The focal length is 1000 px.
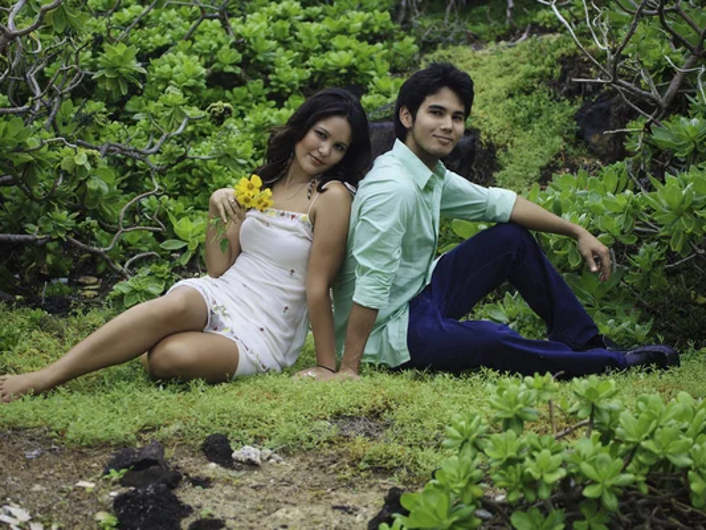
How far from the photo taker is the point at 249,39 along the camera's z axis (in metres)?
7.21

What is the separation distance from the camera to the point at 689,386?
378 centimetres

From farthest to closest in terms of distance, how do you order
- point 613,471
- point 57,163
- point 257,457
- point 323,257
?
point 57,163
point 323,257
point 257,457
point 613,471

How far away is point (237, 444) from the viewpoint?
321 centimetres

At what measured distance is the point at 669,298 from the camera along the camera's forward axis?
4814 mm

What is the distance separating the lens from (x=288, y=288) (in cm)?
402

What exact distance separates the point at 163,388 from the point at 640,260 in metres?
2.16

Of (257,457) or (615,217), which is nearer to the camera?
(257,457)

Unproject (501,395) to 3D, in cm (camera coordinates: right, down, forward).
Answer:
(37, 33, 251)

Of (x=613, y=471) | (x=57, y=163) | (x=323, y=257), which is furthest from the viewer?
(x=57, y=163)

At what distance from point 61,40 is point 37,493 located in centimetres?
325

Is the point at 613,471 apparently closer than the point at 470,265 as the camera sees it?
Yes

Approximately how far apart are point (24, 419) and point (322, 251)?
1.28m

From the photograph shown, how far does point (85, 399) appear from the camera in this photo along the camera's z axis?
11.8ft

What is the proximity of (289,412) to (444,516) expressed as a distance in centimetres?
124

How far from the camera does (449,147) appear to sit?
4059 millimetres

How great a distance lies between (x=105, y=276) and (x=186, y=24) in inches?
98.3

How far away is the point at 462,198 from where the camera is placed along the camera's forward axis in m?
4.30

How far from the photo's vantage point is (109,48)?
503 centimetres

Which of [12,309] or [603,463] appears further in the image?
[12,309]

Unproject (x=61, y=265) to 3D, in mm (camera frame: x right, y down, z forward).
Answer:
(-1538, 3, 5249)

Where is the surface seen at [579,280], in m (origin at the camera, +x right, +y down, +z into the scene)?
(1.04, 0.07, 4.57)

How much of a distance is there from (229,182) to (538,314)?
2.38m
